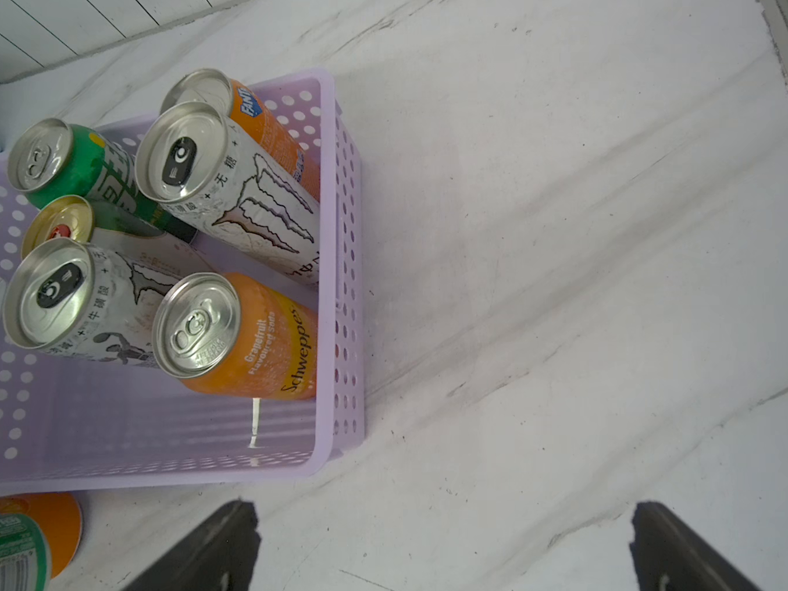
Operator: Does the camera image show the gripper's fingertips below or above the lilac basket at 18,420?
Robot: Below.
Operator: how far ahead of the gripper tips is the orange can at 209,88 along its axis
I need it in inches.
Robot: About 8.6 in.
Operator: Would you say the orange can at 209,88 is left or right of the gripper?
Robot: Left.
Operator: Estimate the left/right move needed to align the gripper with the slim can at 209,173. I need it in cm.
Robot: 11.7 cm to the left.
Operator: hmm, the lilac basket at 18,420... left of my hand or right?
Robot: Left.
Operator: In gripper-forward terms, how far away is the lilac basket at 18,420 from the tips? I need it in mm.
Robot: About 191 mm.
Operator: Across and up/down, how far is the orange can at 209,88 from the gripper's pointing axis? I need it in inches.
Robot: 6.1 in to the left, 3.5 in up.
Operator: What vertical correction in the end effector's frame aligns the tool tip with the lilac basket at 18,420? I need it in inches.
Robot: 5.8 in down.
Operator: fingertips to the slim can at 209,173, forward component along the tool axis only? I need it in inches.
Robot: About 5.3 in.
